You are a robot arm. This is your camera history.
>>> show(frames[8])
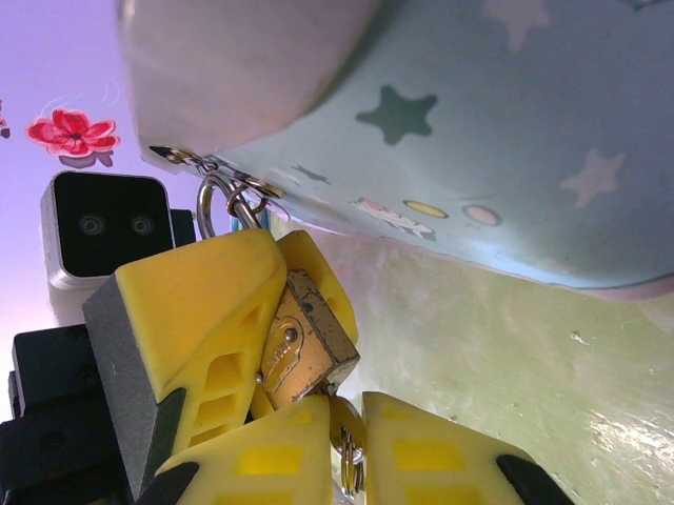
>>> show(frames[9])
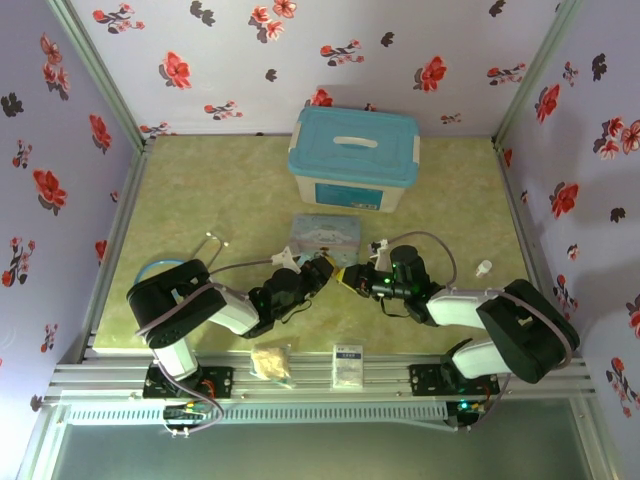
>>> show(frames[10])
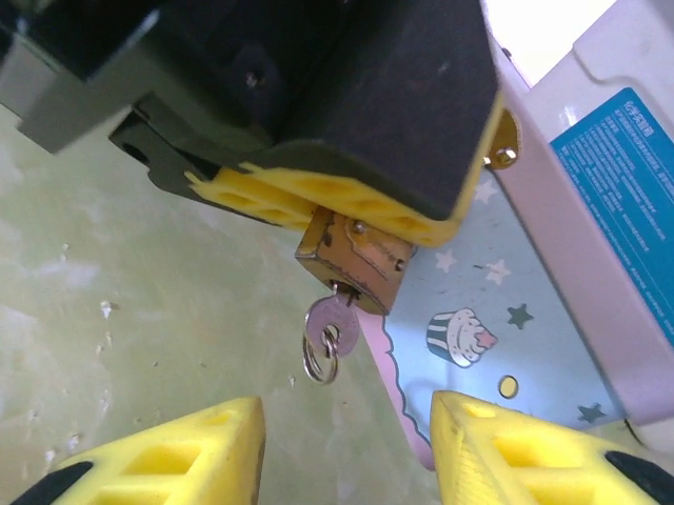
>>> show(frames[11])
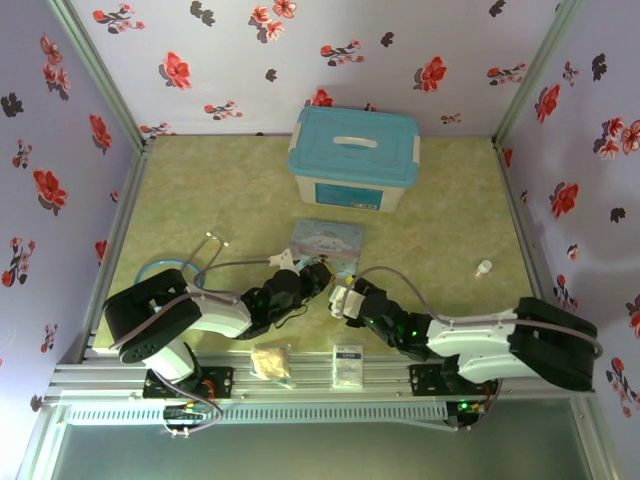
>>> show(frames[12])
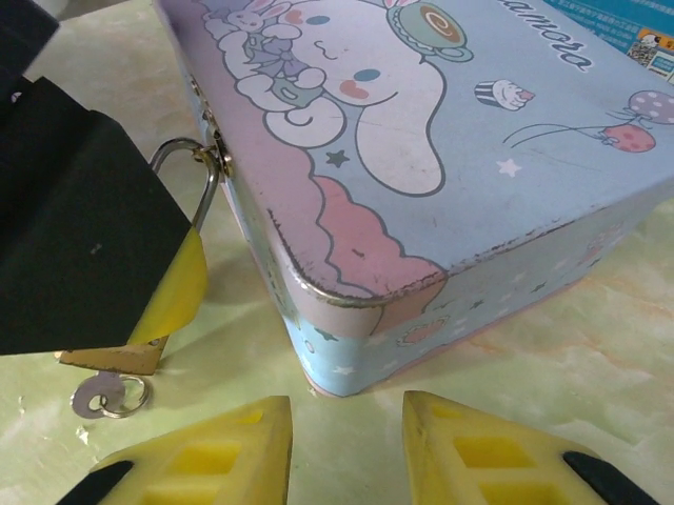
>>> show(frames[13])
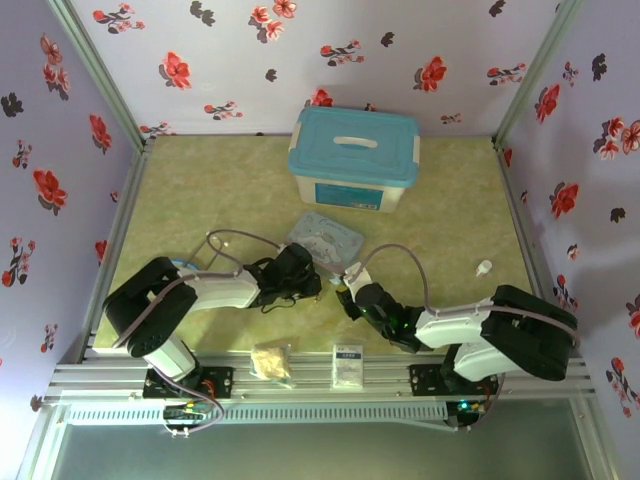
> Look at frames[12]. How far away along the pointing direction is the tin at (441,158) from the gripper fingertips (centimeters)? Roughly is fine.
3
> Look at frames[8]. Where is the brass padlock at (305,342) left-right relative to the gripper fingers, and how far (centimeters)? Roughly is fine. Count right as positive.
-1
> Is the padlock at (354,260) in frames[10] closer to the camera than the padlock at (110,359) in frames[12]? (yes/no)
yes
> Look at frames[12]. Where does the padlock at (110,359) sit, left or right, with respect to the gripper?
left
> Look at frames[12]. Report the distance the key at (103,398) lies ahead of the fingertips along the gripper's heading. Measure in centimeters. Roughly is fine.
3
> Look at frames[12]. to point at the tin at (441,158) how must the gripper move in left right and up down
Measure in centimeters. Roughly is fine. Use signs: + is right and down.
+2, -5
